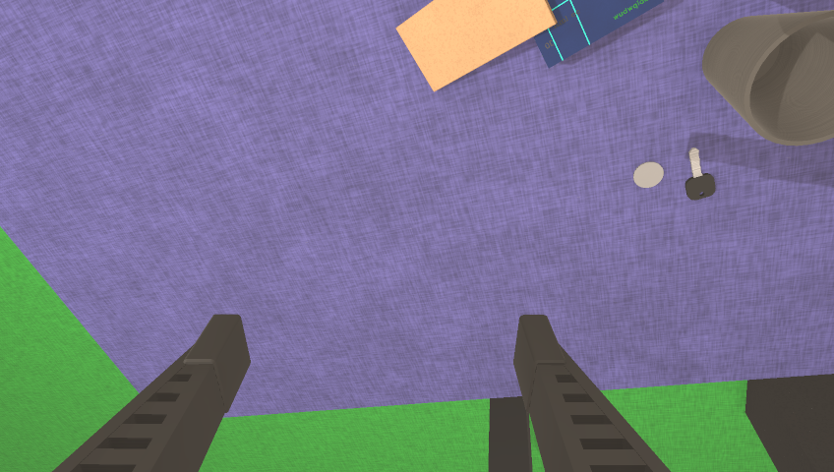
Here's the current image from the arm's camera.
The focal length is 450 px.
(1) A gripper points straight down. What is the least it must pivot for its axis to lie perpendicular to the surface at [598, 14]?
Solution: 0°
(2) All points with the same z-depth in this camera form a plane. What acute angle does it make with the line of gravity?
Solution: 58°
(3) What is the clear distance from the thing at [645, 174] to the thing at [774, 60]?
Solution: 7.2 centimeters
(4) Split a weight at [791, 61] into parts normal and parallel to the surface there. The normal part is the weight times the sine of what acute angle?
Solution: 7°
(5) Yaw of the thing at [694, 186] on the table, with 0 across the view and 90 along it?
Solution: 65°
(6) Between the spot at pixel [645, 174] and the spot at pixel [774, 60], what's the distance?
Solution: 12.1 centimeters
